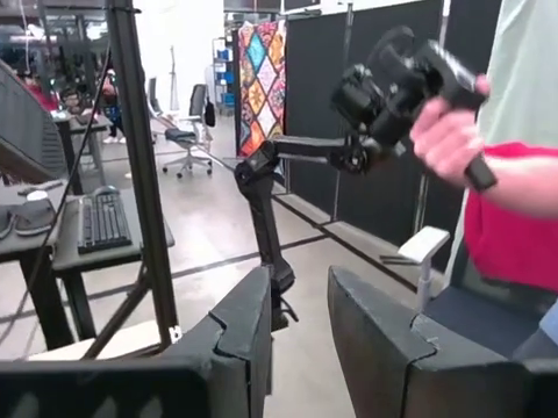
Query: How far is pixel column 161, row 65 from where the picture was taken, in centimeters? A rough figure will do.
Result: 497 centimeters
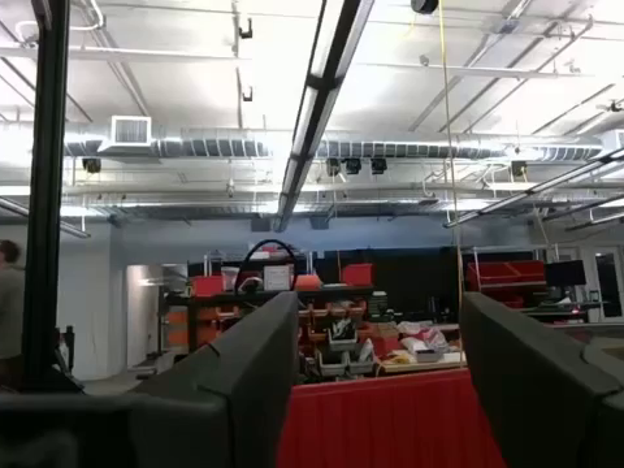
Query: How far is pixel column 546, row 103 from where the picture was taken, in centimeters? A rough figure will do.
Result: 416 centimeters
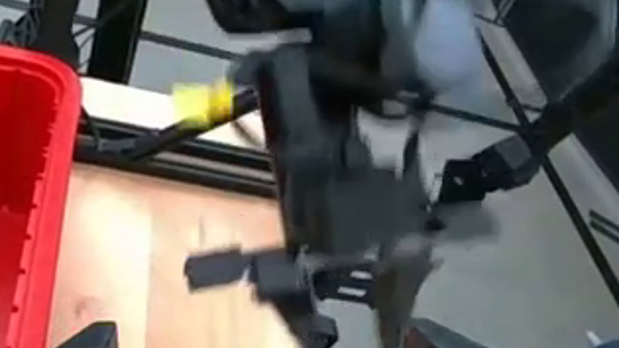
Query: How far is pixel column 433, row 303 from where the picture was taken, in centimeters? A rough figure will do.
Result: 215 centimeters
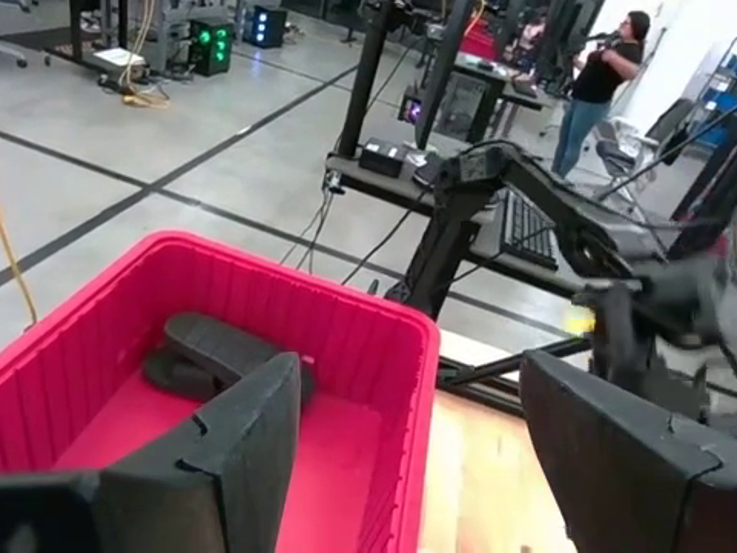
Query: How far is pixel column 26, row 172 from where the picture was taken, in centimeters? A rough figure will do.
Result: 272 centimeters
